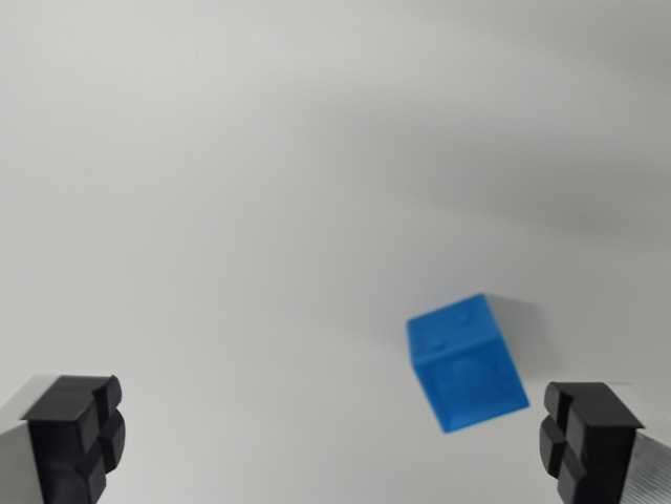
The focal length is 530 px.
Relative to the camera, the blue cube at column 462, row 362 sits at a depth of 0.31 m.
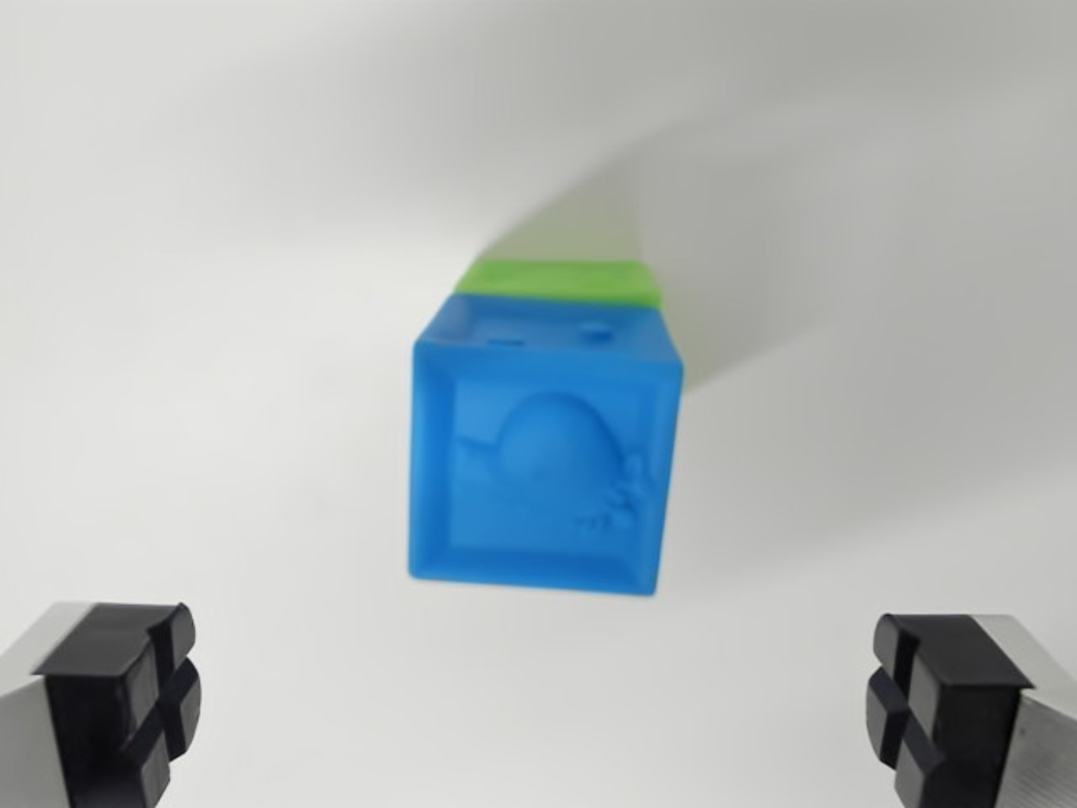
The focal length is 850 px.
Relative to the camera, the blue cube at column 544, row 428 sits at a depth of 0.17 m.
